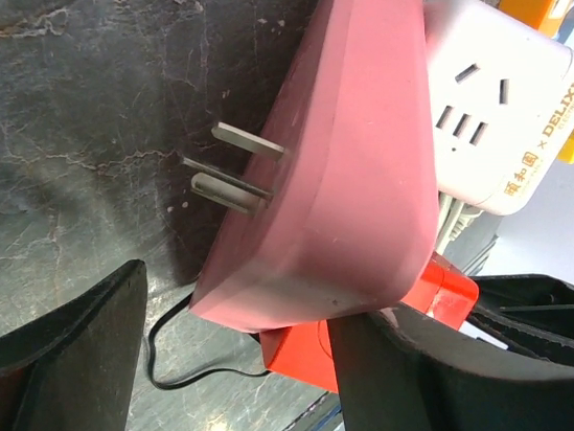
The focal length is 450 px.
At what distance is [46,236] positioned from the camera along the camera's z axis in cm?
13.2

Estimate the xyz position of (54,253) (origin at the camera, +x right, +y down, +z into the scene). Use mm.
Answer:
(-74, 12, 137)

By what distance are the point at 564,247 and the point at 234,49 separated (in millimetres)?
802

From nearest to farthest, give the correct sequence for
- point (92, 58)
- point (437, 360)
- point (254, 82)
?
point (437, 360) → point (92, 58) → point (254, 82)

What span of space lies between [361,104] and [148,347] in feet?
0.49

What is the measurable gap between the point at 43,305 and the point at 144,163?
5.9 cm

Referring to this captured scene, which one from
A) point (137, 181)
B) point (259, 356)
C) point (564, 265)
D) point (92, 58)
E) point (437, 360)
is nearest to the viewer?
point (437, 360)

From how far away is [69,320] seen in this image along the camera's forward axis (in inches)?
3.44

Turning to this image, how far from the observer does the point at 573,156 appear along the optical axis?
1.949 feet

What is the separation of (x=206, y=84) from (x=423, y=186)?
0.09 meters

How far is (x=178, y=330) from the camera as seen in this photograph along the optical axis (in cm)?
21.2

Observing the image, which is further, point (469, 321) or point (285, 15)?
point (469, 321)

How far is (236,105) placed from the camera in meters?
0.17

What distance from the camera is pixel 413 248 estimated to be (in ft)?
0.31

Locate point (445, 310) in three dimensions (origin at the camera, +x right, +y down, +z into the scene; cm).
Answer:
(5.4, 3.2, 16.1)

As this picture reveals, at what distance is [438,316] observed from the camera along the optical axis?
16.1 cm

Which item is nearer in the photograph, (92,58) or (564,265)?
(92,58)

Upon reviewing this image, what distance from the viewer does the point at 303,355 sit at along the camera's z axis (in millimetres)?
161

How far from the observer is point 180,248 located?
184 millimetres

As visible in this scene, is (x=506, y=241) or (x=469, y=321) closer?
(x=469, y=321)

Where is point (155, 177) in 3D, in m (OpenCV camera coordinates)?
(-0.047, -0.013, 0.155)

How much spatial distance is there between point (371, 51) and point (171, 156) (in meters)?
0.08

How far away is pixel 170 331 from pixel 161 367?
0.02 metres
